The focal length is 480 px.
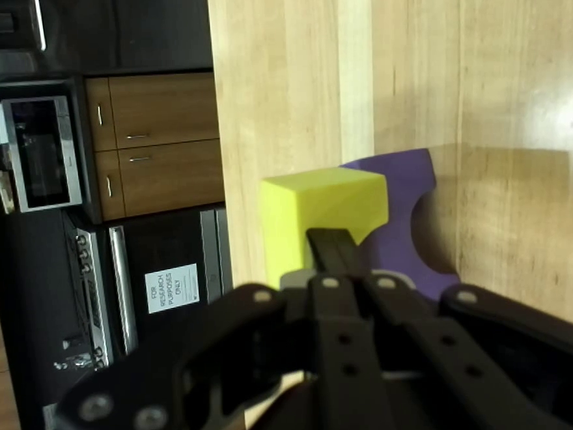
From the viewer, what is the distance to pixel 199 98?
2.457 meters

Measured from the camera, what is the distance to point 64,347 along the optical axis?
2768 millimetres

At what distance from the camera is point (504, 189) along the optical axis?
191mm

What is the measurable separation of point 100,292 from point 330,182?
7.581 ft

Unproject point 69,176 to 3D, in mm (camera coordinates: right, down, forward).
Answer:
(-1122, -201, 2382)

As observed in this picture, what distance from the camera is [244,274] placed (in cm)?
43.2

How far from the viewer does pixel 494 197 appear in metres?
0.196

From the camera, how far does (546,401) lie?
0.108m

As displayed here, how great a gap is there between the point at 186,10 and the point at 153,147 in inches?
26.53

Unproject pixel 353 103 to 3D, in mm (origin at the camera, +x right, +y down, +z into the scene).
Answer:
(35, -60, 259)

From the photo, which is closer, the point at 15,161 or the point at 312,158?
the point at 312,158

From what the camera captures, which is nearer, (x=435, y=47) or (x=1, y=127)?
(x=435, y=47)

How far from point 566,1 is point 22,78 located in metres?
2.266

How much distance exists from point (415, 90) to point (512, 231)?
0.244ft

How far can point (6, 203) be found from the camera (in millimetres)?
2299

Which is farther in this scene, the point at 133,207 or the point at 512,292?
the point at 133,207

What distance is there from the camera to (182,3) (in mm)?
2200
